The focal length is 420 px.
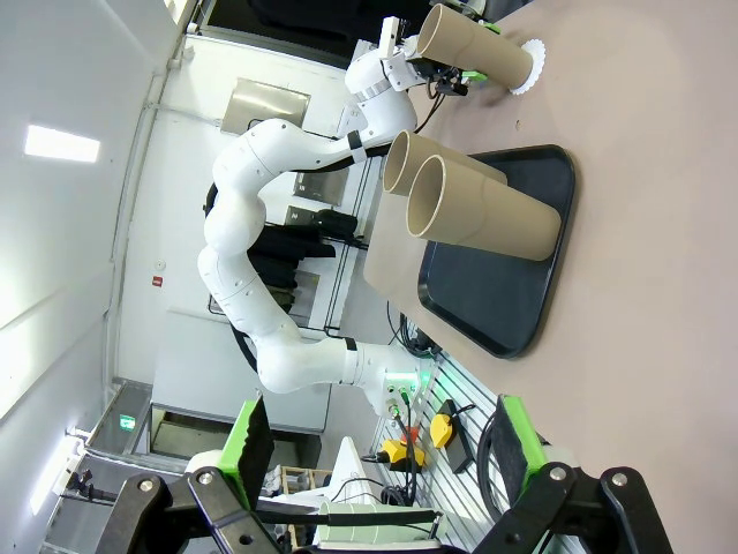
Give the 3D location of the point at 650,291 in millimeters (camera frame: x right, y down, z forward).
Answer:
(243, 4, 305)

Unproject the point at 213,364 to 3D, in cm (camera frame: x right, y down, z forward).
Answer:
(-171.6, 85.5, 433.6)

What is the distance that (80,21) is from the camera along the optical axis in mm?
1941

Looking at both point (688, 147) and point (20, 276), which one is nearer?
point (688, 147)

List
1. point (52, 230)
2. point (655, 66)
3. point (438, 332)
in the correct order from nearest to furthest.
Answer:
point (655, 66)
point (438, 332)
point (52, 230)

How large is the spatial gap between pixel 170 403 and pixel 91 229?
7.250ft

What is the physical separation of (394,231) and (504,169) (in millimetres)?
424

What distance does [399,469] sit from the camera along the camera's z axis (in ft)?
2.91

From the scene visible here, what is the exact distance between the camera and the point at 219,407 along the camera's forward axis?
4.43 meters

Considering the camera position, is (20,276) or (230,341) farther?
(230,341)

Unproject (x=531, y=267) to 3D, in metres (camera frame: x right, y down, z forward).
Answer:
(0.192, -0.023, 0.475)

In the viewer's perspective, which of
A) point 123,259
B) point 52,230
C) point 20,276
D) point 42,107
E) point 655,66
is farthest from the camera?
point 123,259

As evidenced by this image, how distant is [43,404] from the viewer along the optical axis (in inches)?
105.24

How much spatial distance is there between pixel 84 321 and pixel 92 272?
0.47 meters

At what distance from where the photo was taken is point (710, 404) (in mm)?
226

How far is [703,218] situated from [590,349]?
0.543 feet

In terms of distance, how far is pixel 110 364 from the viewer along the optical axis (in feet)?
13.25

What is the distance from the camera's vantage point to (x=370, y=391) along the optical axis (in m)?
0.99

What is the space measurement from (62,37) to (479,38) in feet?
9.34

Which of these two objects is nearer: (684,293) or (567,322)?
(684,293)

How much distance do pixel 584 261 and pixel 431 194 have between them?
0.18 meters

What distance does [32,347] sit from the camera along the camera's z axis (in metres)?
2.41

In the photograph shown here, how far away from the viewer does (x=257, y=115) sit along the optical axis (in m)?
3.99
